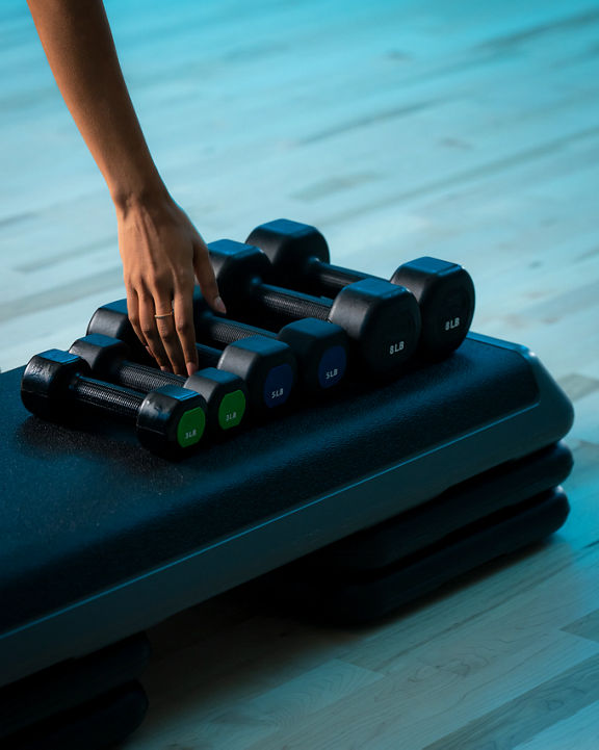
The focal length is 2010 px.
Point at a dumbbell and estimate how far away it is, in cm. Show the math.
Position in the image: (414, 275)
Edge pixels: (248, 237), (470, 316)
Size in pixels = √((470 - 248)² + (316 - 237)²) = 236 px
Actual size ≈ 19.0 cm
Depth = focal length · actual size / size in pixels = 2010 · 19.0 / 236 = 161.8 cm
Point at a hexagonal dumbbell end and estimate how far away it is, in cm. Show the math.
Position in the image: (439, 302)
Edge pixels: (427, 257), (451, 351)
Size in pixels = √((451 - 427)² + (351 - 257)²) = 97 px
Actual size ≈ 7.7 cm
Depth = focal length · actual size / size in pixels = 2010 · 7.7 / 97 = 159.6 cm
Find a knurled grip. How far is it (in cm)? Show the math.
Position in the image: (291, 303)
Edge pixels: (254, 292), (328, 313)
Size in pixels = √((328 - 254)² + (313 - 292)²) = 77 px
Actual size ≈ 6.2 cm
Depth = focal length · actual size / size in pixels = 2010 · 6.2 / 77 = 161.8 cm
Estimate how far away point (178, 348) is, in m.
1.54
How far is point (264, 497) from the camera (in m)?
1.45
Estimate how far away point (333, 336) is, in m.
1.53
